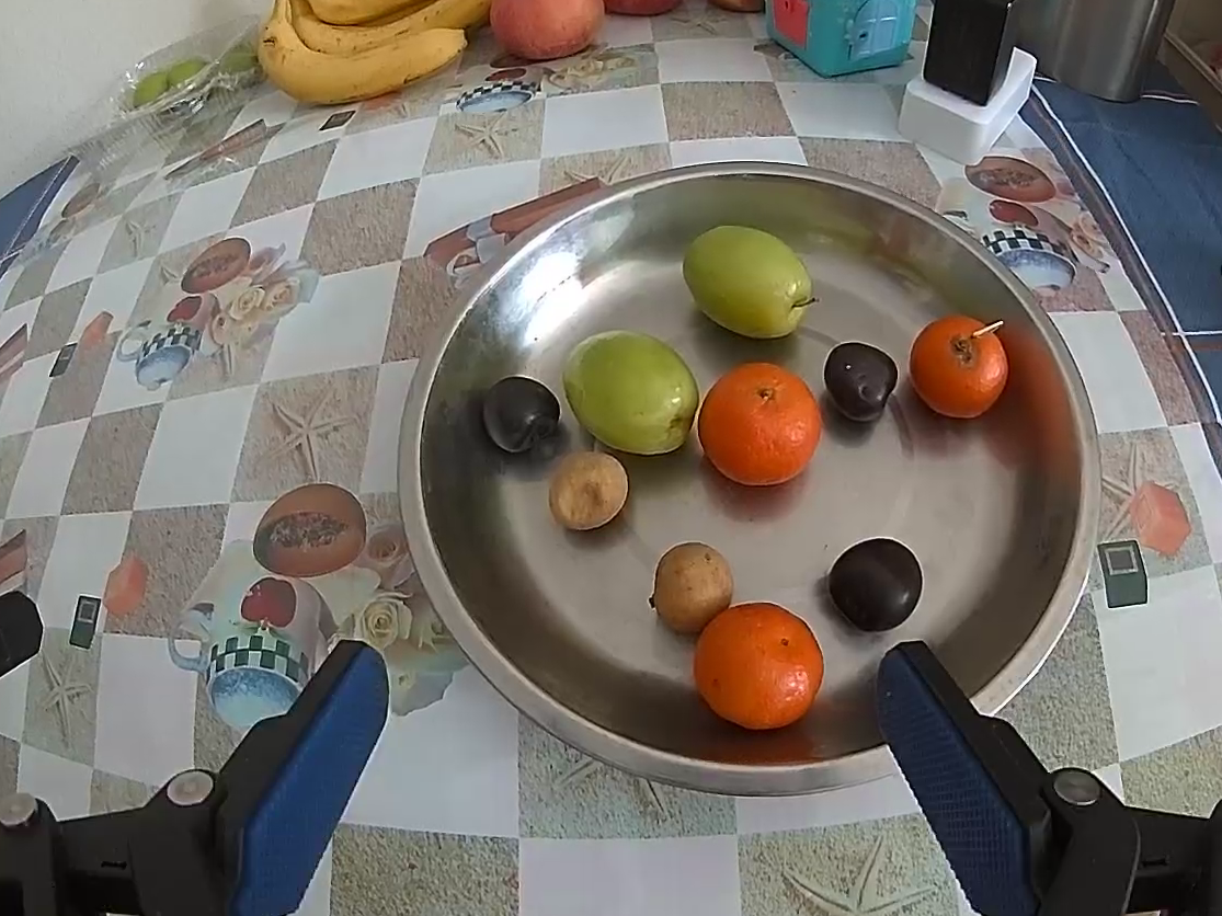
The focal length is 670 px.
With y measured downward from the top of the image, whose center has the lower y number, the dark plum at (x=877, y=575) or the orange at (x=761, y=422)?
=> The orange.
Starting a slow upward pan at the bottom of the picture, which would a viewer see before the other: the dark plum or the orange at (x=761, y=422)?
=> The dark plum.
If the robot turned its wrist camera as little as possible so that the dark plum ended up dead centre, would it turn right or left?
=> Right.
